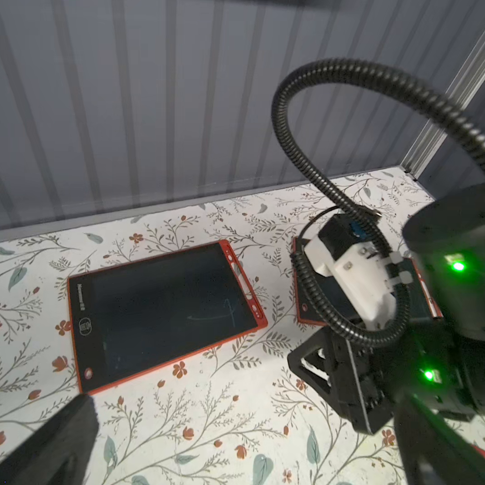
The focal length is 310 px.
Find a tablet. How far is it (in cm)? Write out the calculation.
Location: (157, 308)
Endpoints: (72, 338), (245, 275)
Size in the image = √((245 − 72)² + (338 − 275)²) = 184 px
True size ≈ 22.2 cm
Depth = focal length × true size / size in the image = 310 × 22.2 / 184 = 37.4 cm
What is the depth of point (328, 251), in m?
0.25
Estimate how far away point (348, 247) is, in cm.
23.9
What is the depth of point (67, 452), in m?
0.08
